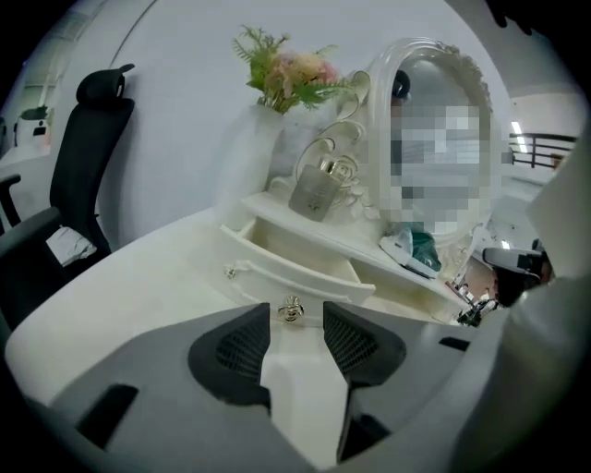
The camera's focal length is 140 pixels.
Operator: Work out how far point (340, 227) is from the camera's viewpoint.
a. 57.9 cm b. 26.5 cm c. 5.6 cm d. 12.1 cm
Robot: b
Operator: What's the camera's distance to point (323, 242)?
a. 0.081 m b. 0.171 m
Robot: b
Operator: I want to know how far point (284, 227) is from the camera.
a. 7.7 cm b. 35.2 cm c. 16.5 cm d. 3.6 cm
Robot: c
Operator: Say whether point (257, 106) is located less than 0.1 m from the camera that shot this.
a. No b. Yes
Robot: a
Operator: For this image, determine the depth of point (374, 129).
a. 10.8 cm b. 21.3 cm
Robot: b
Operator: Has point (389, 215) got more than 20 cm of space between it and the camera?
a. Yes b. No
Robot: a
